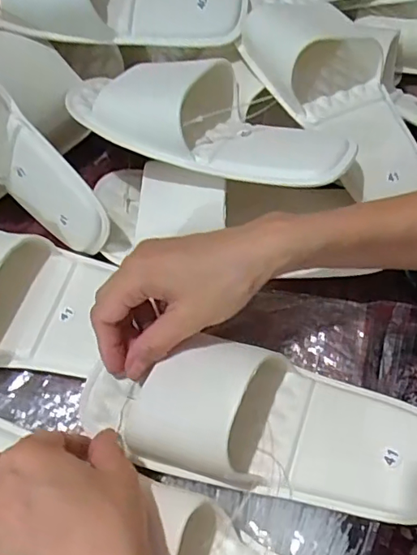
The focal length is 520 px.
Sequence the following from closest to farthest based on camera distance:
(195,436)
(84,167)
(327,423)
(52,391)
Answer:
(195,436) → (327,423) → (52,391) → (84,167)

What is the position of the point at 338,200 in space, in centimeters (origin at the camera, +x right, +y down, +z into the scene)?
(10.3, -6.0, 41.0)

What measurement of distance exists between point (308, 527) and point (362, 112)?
0.319 meters

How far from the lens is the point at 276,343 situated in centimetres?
39.0

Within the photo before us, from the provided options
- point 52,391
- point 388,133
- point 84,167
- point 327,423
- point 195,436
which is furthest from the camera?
point 84,167

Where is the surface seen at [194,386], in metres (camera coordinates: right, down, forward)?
(-0.008, 0.066, 0.316)

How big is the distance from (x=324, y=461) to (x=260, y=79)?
30.8 cm

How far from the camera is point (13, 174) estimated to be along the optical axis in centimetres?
42.3

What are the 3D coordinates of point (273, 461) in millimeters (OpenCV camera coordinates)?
(41, 116, 323)

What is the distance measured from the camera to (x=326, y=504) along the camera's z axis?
0.306 metres

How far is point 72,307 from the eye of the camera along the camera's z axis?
0.407 metres

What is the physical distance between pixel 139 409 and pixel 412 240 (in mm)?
204

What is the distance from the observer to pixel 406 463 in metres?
0.307

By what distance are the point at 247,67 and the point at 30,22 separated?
18.1cm

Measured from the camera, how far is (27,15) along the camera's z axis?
17.54 inches

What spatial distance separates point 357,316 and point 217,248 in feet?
0.441

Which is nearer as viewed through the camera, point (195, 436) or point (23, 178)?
point (195, 436)

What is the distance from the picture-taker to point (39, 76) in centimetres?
45.0

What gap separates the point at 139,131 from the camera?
0.399 metres

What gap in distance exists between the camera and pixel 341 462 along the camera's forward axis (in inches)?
12.54

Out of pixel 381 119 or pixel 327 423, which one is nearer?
pixel 327 423

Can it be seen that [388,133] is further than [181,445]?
Yes

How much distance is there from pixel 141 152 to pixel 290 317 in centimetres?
16.7
